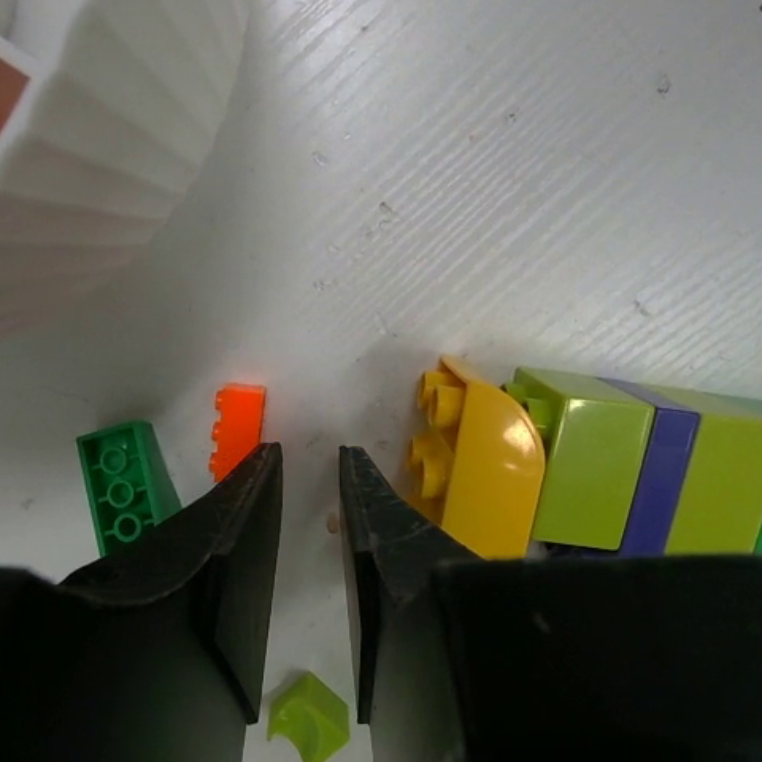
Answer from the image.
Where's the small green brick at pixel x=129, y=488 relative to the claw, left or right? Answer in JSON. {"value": "left"}
